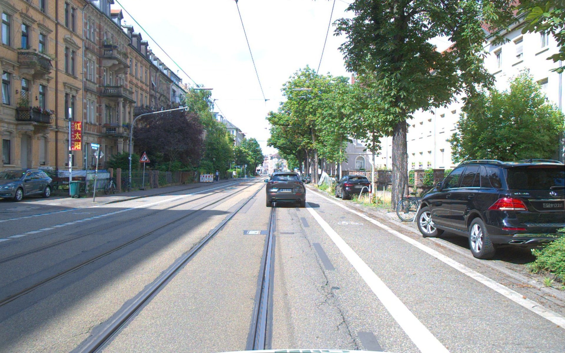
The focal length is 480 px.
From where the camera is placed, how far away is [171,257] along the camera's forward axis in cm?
838

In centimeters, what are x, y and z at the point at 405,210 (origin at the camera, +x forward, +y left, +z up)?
(1523, -380, -112)

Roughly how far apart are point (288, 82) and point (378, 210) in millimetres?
40739

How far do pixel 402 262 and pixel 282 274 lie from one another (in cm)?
235

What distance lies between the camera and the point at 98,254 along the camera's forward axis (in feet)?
29.0

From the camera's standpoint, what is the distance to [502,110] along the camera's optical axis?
2566 centimetres

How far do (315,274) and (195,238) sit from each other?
4.55 meters

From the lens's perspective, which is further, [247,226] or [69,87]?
[69,87]

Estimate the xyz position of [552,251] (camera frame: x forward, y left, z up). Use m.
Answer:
(7.25, -4.06, -1.14)

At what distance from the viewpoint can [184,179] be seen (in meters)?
57.2

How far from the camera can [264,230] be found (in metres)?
12.2

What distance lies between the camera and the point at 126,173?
36.8m

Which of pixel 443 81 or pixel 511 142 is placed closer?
pixel 443 81

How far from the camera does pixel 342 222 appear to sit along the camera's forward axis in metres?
14.7

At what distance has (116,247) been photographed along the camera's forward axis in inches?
376

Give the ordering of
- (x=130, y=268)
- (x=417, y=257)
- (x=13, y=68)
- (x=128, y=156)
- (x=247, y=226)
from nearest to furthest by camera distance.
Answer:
1. (x=130, y=268)
2. (x=417, y=257)
3. (x=247, y=226)
4. (x=13, y=68)
5. (x=128, y=156)

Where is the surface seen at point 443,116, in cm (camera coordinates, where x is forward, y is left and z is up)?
(4300, -1412, 490)

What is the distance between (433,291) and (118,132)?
44367mm

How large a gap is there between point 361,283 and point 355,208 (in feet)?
46.9

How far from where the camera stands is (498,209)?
814cm

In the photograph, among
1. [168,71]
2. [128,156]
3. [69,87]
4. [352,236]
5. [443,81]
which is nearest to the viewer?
[352,236]

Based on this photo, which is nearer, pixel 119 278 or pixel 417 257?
pixel 119 278

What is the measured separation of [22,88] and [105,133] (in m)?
14.3
